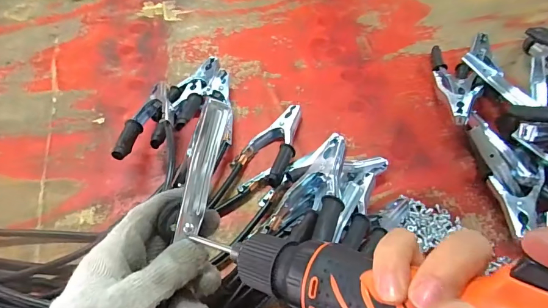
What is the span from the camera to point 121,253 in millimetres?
243

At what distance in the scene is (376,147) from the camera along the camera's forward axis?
521 mm

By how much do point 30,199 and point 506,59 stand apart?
788 mm

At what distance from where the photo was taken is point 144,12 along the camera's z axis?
68.1 cm

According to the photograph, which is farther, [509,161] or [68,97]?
[68,97]

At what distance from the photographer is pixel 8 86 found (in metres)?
0.58

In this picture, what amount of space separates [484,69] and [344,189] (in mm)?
311

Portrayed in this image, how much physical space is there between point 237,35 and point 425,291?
0.60 meters

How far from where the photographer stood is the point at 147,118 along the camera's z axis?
50.7 centimetres

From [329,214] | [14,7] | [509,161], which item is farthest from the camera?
[14,7]

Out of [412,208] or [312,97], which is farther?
[312,97]

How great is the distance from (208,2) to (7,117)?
1.314 feet

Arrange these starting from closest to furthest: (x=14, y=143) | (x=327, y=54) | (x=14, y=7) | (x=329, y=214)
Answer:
(x=329, y=214) < (x=14, y=143) < (x=327, y=54) < (x=14, y=7)

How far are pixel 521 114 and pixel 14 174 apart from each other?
2.261 feet

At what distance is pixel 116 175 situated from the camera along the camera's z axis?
1.610 feet

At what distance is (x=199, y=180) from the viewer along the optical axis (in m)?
0.27

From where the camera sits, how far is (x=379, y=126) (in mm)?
538

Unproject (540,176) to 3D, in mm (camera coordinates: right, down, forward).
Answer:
(333, 28, 447)

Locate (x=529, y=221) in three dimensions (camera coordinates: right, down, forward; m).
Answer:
(0.298, 0.079, 0.418)

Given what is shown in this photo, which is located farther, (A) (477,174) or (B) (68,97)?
(B) (68,97)

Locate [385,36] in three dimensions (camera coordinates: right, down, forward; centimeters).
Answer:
(20.8, -21.8, 65.9)

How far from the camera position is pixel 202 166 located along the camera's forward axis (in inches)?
10.64

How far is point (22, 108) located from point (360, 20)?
0.60 metres
